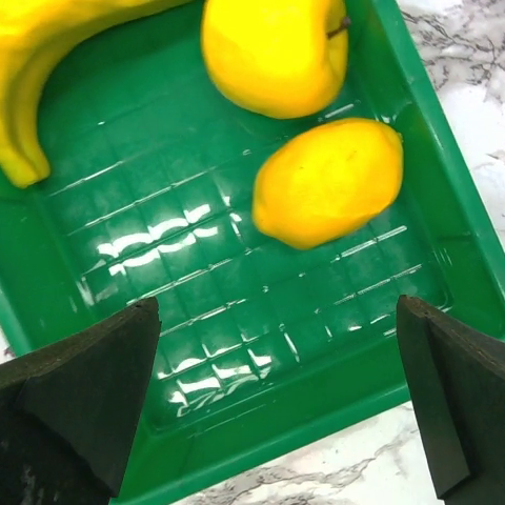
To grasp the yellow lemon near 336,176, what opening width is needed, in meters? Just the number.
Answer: 0.054
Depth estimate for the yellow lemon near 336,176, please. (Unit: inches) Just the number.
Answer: 7.8
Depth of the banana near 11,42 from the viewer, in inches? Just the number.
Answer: 7.7
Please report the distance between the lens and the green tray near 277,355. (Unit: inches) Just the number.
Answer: 10.4
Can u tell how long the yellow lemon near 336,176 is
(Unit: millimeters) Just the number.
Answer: 85
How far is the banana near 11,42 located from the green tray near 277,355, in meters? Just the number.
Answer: 0.219
